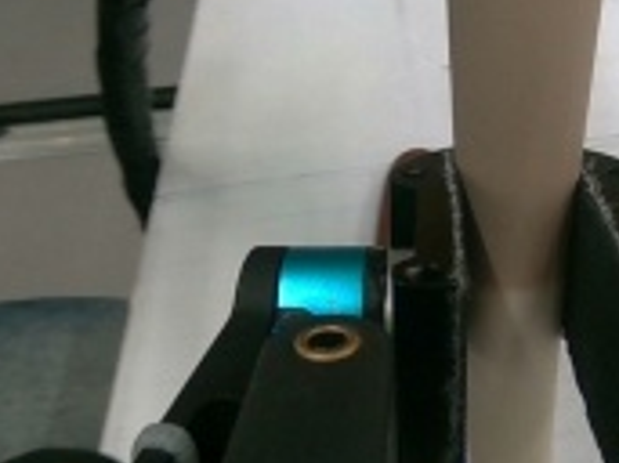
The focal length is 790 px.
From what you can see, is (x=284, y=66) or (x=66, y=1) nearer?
(x=284, y=66)

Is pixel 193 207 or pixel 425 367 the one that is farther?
pixel 193 207

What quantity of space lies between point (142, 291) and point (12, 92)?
4.934ft

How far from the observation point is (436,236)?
82mm

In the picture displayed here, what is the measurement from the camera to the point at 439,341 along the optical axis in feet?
0.249

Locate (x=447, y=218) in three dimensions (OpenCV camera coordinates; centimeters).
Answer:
(1.5, -0.1, 8.5)

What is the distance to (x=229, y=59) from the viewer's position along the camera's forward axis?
441 millimetres

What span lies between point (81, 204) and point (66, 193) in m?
0.047

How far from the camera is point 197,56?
1.479ft

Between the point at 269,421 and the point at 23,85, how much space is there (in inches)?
69.95

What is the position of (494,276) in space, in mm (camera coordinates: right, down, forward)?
(23, 6, 94)

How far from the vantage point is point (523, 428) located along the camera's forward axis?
10.6cm

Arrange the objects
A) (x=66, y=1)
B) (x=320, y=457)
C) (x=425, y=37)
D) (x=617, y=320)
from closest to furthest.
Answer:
(x=320, y=457)
(x=617, y=320)
(x=425, y=37)
(x=66, y=1)

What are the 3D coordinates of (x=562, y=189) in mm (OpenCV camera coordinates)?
(29, -5, 88)

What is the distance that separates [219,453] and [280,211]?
275mm

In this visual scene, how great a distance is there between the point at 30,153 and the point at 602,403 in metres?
1.562

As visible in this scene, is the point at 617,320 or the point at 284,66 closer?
the point at 617,320

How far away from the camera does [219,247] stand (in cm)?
33.9

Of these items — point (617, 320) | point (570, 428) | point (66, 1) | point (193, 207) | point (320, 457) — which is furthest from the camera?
point (66, 1)

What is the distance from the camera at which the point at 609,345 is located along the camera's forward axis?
79 mm

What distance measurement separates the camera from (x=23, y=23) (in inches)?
75.53

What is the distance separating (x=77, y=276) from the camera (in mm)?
1293

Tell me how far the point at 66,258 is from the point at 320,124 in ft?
3.347
